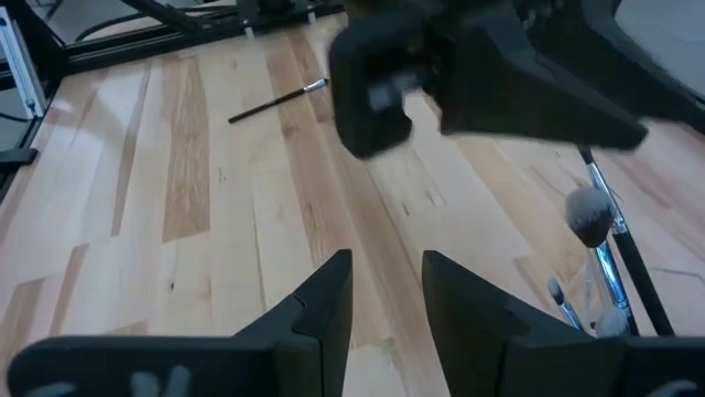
**Is the gripper going to be short of the thin brush handle at (642, 279) even after moving 0.1 m in the direction it points?
A: No
B: Yes**
A

**Along the line the hand is pointing, how far ahead of the fingertips does the dark stick at (320, 84) lie?
A: 0.398 m
B: 0.215 m**
A

**What is the lateral distance, with direction, from the gripper tips to the thin brush handle at (642, 279)?
A: 0.138 m left
B: 0.138 m right**
B

**Is the dark stick at (320, 84) to your left, gripper-wise?
A: No
B: Yes**
B

**Relative to the claw's center line in the wrist camera, how far up or down is the dark stick at (320, 84)?
A: 0.034 m up
B: 0.034 m down**
A

